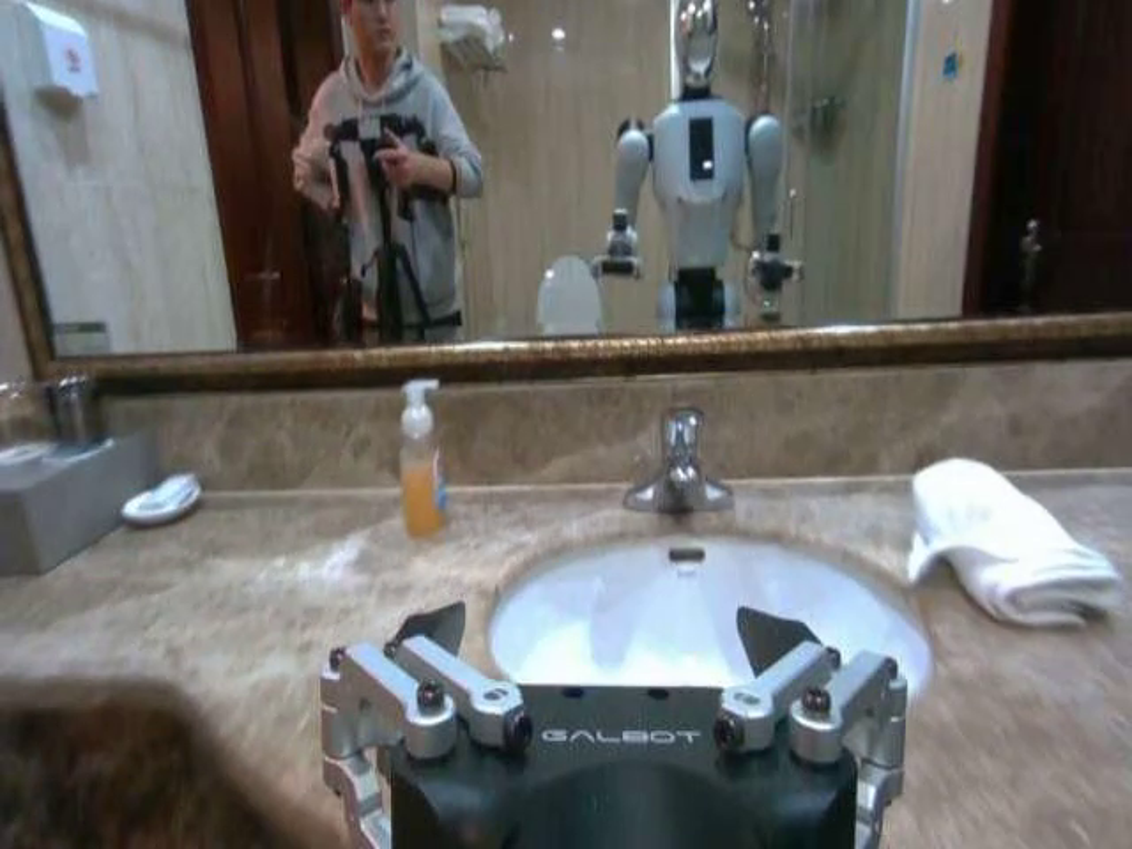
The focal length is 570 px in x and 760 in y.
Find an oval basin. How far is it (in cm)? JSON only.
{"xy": [708, 612], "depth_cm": 69.9}
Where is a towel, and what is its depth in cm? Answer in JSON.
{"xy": [1000, 540], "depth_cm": 55.2}
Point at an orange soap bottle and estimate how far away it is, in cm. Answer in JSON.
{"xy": [420, 471], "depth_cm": 75.4}
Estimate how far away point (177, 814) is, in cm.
61.6
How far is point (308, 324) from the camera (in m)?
2.036
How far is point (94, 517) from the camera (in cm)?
79.6
